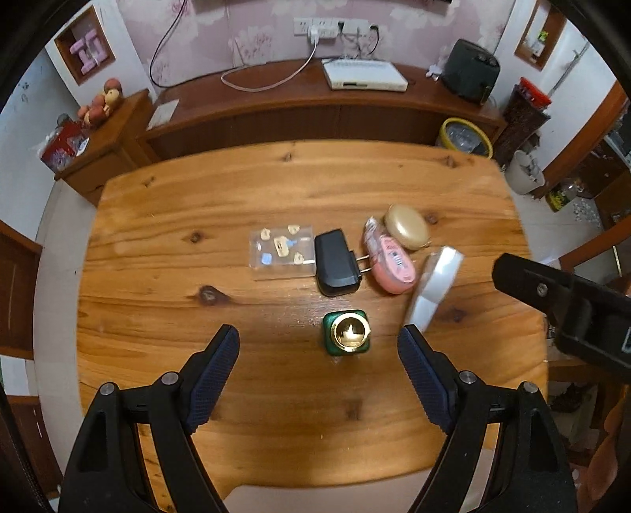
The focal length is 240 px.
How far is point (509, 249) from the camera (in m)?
0.246
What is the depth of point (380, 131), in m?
0.928
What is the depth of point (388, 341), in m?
0.214
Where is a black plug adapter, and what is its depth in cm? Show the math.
Position in the image: (338, 275)
Opposite edges: (325, 233), (344, 294)
Size in pixels = √((344 - 325)² + (294 - 233)²) = 64 px
Real size ≈ 5.8 cm
Depth = focal length · real size / size in pixels = 240 · 5.8 / 64 = 21.8 cm
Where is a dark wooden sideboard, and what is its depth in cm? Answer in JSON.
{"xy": [213, 116], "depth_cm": 73.5}
